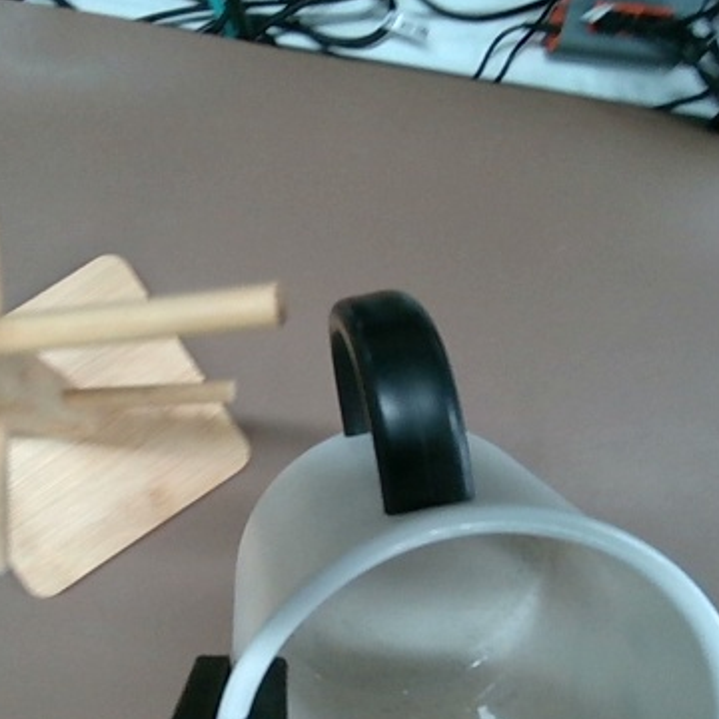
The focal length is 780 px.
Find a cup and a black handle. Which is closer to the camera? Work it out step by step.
Cup: pixel (466, 626), depth ≈ 20.5 cm
Black handle: pixel (394, 386), depth ≈ 13.0 cm
Depths: 13.0 < 20.5
Answer: black handle
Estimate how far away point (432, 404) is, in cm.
13.0
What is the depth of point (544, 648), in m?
0.192
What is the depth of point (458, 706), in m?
0.202
